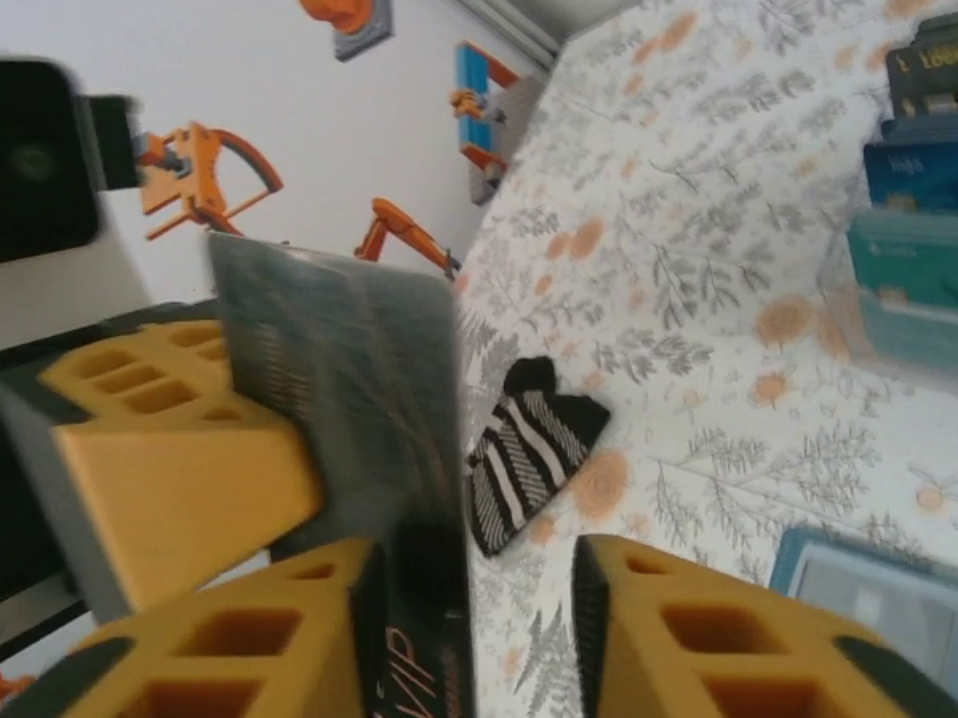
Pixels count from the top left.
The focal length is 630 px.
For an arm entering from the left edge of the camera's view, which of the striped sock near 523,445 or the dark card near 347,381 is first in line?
the dark card

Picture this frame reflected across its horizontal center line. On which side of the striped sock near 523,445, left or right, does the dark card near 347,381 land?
left

